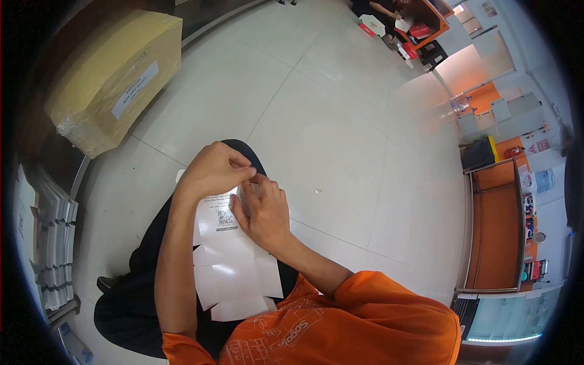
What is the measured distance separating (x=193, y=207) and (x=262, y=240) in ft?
0.444

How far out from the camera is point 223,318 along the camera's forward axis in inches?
11.56

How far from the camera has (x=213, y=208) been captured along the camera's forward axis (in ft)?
1.036

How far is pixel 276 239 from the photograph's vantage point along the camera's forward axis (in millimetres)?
311

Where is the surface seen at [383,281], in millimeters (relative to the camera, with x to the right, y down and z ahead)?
(163, 182, 286)

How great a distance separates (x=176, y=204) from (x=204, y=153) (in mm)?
84

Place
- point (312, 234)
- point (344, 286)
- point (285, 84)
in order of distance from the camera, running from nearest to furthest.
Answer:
1. point (344, 286)
2. point (312, 234)
3. point (285, 84)

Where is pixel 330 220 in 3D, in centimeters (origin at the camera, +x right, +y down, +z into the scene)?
(12.3, 12.7, 64.6)

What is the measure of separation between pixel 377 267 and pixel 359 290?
1.716 feet

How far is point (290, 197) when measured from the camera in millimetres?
596

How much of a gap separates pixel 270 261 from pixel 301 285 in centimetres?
12.2

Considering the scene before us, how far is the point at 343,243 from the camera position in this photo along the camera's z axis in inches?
25.69

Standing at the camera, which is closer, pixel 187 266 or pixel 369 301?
pixel 187 266

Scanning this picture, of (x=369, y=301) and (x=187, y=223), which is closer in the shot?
(x=187, y=223)

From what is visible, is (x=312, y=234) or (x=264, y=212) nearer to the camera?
(x=264, y=212)

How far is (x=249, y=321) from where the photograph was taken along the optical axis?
29.7cm

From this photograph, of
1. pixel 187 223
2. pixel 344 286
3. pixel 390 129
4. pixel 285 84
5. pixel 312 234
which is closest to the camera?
pixel 187 223

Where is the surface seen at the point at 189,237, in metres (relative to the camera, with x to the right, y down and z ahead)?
(-0.142, 0.072, 0.215)

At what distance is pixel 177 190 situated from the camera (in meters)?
0.211

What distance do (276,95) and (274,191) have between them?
19.14 inches

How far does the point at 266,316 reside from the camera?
309 millimetres

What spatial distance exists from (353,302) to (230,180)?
282 mm

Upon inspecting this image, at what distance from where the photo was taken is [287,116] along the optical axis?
2.154 ft
